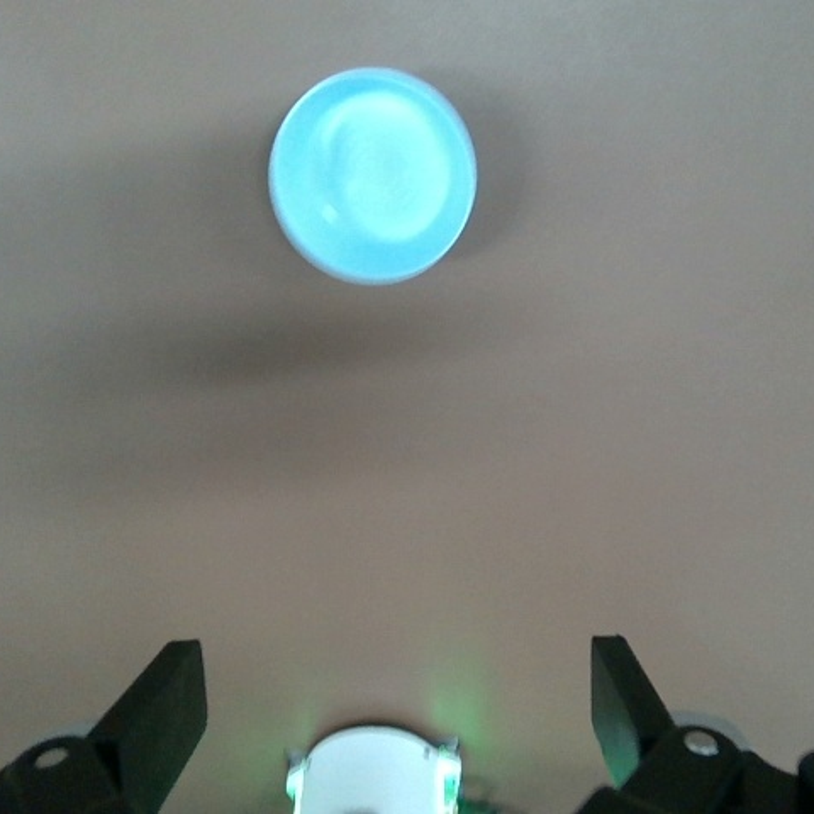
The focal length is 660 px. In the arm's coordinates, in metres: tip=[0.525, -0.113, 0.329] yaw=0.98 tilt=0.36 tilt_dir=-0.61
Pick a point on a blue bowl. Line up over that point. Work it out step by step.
Blue bowl: pixel (372, 168)
Where the gripper would land: (423, 275)
Error right in the picture ≈ -0.031 m
Error up in the picture ≈ 0.072 m
Picture right, in the arm's axes = (cos(yaw), sin(yaw)) = (cos(0.98), sin(0.98)) = (0.557, 0.830)
Picture up, in the arm's axes = (-sin(yaw), cos(yaw)) = (-0.830, 0.557)
Move = error right × picture right + error up × picture up = -0.031 × (0.557, 0.830) + 0.072 × (-0.830, 0.557) = (-0.077, 0.014) m
Target = tip + move = (0.525, -0.113) + (-0.077, 0.014) = (0.448, -0.099) m
Distance to move = √((-0.077)² + 0.014²) = 0.078 m
Already lined up (within 0.02 m)? 0.078 ≥ 0.02, so no
